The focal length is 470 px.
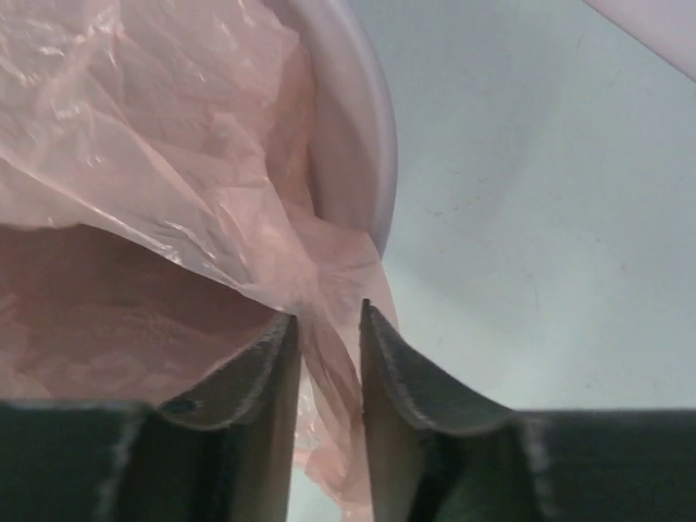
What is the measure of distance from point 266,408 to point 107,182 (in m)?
0.131

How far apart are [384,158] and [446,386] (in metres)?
0.127

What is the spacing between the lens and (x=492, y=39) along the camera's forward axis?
514mm

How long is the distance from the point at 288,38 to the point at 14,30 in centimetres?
10.9

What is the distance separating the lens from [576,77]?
52.3 centimetres

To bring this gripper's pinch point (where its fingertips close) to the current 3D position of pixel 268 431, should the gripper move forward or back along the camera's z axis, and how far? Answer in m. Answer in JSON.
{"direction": "back", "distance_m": 0.072}

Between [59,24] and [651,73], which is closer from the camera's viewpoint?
[59,24]

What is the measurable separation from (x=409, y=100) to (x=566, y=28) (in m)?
0.207

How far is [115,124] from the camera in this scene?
0.173 m

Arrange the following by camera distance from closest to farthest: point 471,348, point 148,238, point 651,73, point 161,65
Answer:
1. point 148,238
2. point 161,65
3. point 471,348
4. point 651,73

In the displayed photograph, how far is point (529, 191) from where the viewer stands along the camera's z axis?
0.496 meters

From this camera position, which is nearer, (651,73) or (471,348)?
(471,348)

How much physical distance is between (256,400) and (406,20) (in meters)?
0.517

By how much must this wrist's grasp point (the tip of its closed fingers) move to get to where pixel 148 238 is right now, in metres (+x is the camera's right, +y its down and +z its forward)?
(-0.065, -0.025, 0.014)

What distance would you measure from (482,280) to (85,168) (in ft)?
1.273

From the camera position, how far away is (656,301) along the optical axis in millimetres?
500

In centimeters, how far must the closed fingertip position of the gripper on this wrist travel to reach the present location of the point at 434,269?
33.5

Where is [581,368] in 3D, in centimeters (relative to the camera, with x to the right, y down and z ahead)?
(23.6, 10.9, 47.9)

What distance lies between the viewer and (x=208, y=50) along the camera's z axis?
195mm

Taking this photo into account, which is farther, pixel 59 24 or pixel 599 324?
pixel 599 324

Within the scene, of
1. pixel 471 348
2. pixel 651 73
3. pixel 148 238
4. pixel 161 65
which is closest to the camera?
pixel 148 238

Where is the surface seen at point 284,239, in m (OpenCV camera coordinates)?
(-0.021, -0.007, 0.153)

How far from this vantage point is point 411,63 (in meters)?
0.497

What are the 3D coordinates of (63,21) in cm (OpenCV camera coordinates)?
(-11.3, -9.5, 18.0)

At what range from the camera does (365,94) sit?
19.9 centimetres

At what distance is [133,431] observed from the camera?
0.110 ft

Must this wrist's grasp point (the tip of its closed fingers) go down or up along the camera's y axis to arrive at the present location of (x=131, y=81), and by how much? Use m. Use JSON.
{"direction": "up", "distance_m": 0.088}
